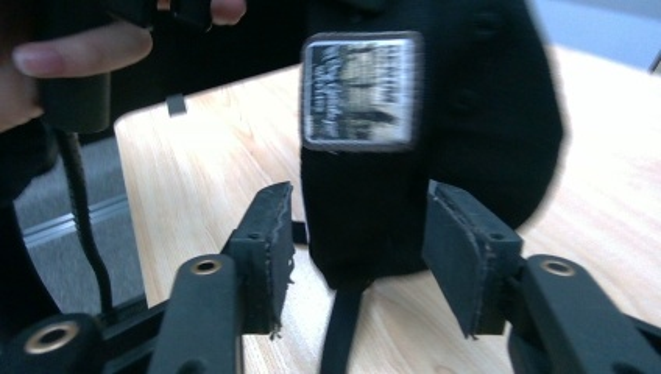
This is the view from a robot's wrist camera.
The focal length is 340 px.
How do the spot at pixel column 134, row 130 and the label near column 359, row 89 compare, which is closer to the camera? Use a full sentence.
Of the spot at pixel column 134, row 130 and the label near column 359, row 89, the camera is closer to the label near column 359, row 89.

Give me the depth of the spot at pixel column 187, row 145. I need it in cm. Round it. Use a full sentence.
The camera is separated from the spot at pixel column 187, row 145 by 35 centimetres.

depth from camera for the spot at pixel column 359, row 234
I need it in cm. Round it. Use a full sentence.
The z-distance from the camera to the spot at pixel column 359, row 234 is 14 centimetres.

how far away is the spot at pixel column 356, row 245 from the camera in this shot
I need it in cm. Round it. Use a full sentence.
In this image, the depth of the spot at pixel column 356, row 245 is roughly 14 centimetres.

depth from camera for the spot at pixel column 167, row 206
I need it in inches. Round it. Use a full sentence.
The camera is separated from the spot at pixel column 167, row 206 by 11 inches.

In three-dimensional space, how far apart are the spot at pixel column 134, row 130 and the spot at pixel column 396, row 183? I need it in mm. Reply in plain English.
Straight-line distance, the spot at pixel column 134, row 130 to the spot at pixel column 396, row 183: 365 millimetres.

